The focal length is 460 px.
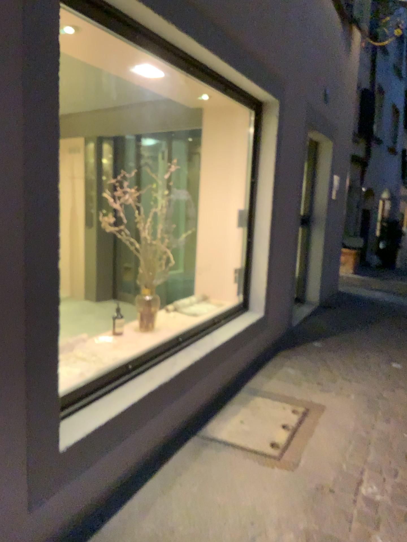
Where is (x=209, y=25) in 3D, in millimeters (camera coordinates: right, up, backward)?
(39, 1290, -2455)

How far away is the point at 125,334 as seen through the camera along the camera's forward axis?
275cm

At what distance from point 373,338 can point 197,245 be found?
2.04 m

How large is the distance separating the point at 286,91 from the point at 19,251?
9.89ft

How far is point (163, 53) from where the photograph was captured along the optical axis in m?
2.35

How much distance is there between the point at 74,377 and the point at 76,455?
386mm

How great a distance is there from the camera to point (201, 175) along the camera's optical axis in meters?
3.83

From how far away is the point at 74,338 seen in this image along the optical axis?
2.61m

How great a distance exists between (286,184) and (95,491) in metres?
2.90

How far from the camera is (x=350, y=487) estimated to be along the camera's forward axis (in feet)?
6.95

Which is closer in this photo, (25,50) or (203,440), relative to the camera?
(25,50)

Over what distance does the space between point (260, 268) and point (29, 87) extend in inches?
103

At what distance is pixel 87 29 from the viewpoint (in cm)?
199

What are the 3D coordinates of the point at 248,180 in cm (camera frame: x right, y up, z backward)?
(36, 68, -365)

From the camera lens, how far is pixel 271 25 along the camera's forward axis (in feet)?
11.0

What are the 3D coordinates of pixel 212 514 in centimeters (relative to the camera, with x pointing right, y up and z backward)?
(4, -102, -187)

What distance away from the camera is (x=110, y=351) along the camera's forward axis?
2457 millimetres

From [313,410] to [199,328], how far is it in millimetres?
889

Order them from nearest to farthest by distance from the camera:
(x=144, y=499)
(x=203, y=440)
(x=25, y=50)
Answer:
1. (x=25, y=50)
2. (x=144, y=499)
3. (x=203, y=440)

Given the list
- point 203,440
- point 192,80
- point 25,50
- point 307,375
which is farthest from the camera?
point 307,375

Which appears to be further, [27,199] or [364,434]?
[364,434]

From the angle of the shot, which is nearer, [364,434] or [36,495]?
[36,495]

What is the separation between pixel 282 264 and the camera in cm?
414
